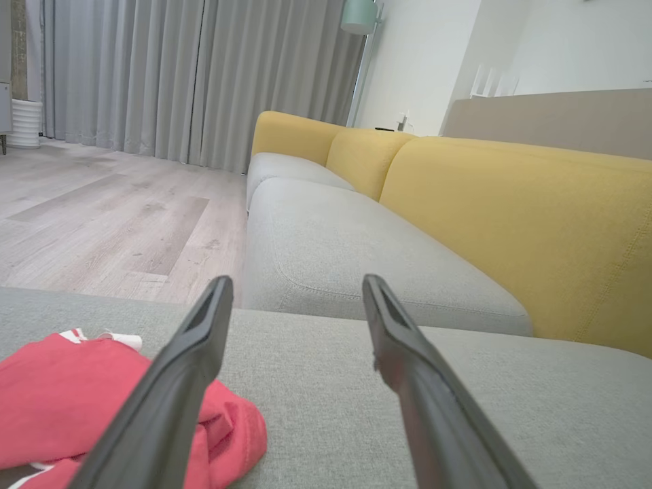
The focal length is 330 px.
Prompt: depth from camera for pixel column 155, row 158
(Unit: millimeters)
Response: Depth: 3215 mm.

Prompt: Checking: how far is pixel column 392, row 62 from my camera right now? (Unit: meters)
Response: I'd estimate 2.639 m.

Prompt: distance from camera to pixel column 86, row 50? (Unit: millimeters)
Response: Somewhere near 2841 mm.

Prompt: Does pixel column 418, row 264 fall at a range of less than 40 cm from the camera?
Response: no

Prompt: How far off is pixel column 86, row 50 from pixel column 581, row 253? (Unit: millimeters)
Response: Close to 3878 mm.

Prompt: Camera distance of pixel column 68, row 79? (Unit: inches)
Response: 113.1 in.

